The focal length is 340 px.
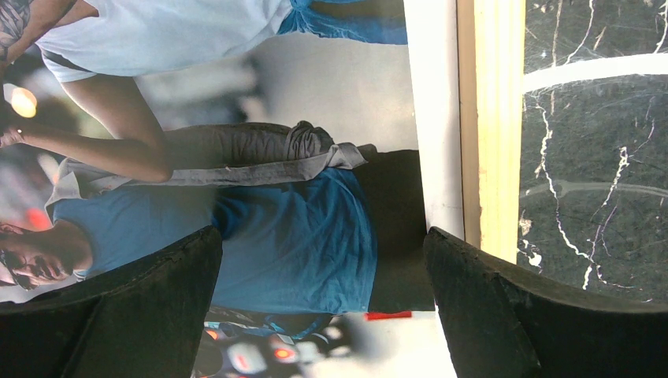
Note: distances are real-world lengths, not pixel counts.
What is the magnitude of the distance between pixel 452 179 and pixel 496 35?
5.7 cm

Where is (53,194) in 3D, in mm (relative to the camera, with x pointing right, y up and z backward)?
(-114, -1, -140)

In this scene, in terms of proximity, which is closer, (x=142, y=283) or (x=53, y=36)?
(x=142, y=283)

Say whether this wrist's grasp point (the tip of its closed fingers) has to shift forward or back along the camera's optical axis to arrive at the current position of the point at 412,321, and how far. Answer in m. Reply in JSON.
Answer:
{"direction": "forward", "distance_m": 0.026}

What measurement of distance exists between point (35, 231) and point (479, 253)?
0.182m

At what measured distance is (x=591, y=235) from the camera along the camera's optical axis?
0.156 m

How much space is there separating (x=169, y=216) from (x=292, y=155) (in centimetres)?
6.1

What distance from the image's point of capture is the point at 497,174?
119 millimetres

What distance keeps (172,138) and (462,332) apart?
12.4 centimetres

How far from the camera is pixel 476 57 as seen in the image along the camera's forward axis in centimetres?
10.2

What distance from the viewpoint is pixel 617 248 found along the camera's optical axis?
6.30 inches

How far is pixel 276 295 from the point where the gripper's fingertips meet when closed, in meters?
0.044

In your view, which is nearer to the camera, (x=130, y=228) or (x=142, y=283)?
(x=142, y=283)

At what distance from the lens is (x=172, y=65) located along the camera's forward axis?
4.62 inches

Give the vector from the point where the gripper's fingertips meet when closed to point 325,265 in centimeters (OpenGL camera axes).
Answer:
(0.1, -1.6, -1.0)

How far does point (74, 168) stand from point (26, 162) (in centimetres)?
1.8

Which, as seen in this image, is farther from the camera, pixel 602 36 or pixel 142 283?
pixel 602 36

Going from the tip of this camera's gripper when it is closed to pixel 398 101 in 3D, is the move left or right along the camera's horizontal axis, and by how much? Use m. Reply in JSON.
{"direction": "right", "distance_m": 0.028}

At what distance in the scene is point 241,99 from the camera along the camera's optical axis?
0.123 m

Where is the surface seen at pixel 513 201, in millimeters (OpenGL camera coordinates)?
(68, -3, -124)

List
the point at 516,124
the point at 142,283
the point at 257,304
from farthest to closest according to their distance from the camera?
the point at 257,304 → the point at 516,124 → the point at 142,283

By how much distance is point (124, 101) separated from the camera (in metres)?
0.123

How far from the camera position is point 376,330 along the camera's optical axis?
0.178 meters

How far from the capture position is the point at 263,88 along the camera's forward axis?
0.121m

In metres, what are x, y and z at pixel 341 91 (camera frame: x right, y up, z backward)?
(0.005, 0.036, -0.122)

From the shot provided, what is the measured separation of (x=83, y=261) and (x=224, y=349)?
83 mm

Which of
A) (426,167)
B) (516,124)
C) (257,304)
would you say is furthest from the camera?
(257,304)
